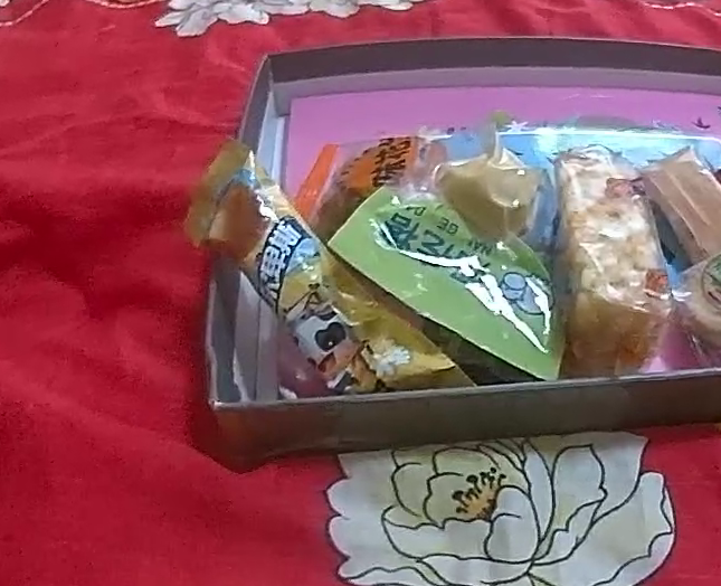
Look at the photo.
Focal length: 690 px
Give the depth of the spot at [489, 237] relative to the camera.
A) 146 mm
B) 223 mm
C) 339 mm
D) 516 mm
B) 223 mm

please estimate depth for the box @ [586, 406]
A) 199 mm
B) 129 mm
A) 199 mm

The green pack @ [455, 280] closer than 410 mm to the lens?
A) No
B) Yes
B) Yes

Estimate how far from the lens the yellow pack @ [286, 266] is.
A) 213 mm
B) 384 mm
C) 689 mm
A) 213 mm

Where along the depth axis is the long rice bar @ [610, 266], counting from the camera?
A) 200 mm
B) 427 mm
A) 200 mm

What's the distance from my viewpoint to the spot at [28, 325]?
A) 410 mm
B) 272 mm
B) 272 mm

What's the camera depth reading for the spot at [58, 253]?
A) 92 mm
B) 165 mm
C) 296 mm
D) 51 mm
C) 296 mm

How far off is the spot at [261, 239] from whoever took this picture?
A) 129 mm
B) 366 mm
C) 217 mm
C) 217 mm

